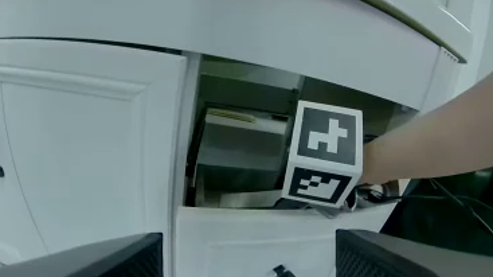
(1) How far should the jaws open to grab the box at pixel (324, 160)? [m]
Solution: 0.060 m
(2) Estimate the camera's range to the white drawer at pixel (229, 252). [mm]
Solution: 205 mm
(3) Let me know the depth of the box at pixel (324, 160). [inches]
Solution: 6.1 in
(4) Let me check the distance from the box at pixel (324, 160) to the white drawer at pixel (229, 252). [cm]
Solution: 14.8 cm
